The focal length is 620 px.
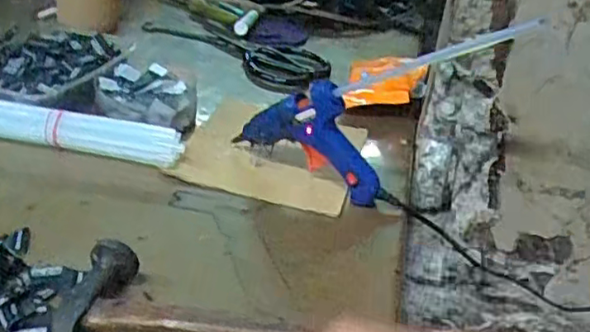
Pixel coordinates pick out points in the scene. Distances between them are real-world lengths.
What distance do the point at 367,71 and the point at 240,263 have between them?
1.313 ft

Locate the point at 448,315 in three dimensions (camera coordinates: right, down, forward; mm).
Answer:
(153, 150, 621)

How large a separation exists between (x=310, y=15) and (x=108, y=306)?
66.8 centimetres

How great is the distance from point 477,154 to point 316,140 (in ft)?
0.468

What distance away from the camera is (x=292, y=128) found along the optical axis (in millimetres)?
537

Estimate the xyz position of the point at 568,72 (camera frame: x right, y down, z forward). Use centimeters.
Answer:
(20.6, -7.1, 46.9)

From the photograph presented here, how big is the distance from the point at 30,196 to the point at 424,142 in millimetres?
369

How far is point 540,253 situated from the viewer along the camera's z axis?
21.92 inches

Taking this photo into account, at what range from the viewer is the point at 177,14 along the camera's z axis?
1001 mm

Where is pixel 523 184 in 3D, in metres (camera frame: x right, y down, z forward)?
(0.193, 0.016, 0.525)

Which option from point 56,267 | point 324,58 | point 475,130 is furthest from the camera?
point 324,58

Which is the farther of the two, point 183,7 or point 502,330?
point 183,7

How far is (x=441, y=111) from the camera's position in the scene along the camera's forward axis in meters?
0.579

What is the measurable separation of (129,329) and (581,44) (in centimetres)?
37.2

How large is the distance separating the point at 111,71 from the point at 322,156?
25.4cm

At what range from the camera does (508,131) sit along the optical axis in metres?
0.504

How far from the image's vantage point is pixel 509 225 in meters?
0.550

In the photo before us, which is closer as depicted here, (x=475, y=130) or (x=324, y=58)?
(x=475, y=130)

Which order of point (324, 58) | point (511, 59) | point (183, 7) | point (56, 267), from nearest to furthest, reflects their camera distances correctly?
point (56, 267) < point (511, 59) < point (324, 58) < point (183, 7)

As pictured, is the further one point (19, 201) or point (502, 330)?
point (502, 330)

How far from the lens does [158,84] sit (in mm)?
651

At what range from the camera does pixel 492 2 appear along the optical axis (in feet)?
1.540

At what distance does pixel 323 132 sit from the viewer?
20.80 inches
